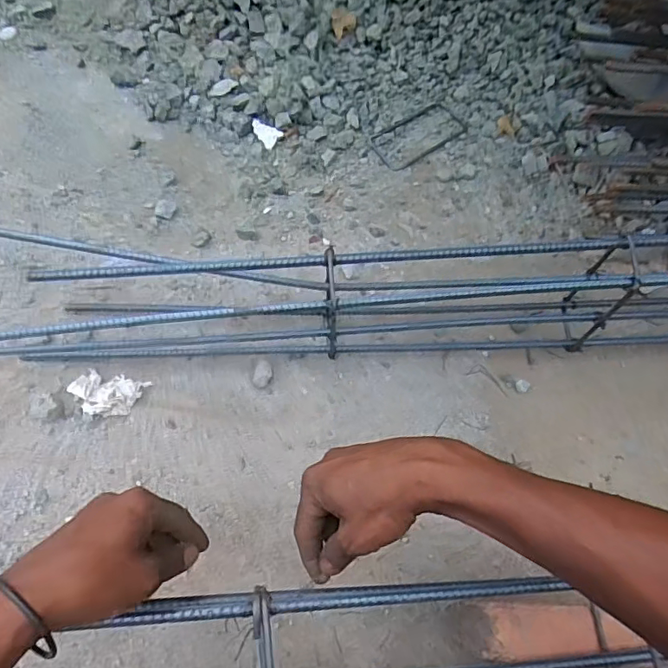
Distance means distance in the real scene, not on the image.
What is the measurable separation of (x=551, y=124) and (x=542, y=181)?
9.4 cm

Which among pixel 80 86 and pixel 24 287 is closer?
pixel 24 287

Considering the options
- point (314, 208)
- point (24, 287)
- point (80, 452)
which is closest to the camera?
point (80, 452)

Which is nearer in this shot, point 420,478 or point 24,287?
point 420,478

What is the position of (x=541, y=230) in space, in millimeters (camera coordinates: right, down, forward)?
(287, -143, 725)

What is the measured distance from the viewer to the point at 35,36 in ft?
2.645

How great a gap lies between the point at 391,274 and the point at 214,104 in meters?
0.371

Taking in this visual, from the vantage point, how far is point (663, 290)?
0.687 meters

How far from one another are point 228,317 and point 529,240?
419 millimetres

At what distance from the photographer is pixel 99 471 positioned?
536 mm

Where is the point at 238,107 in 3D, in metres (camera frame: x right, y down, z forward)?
(-0.139, -0.329, 0.762)

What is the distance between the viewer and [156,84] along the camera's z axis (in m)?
0.780

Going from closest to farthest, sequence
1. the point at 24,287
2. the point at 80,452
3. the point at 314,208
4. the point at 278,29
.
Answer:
the point at 80,452 → the point at 24,287 → the point at 314,208 → the point at 278,29

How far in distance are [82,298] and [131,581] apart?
402 mm

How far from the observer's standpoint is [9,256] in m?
0.627

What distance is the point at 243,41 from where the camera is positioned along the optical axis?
0.816 metres

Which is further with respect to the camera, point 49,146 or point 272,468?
point 49,146

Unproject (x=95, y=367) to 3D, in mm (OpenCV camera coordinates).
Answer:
(-264, 37, 582)

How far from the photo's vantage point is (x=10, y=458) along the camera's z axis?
53.1 centimetres

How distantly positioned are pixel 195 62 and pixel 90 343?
1.537 feet

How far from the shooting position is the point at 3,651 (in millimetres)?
253

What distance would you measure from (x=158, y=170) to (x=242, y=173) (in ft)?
0.370

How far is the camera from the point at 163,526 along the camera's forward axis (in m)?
0.353
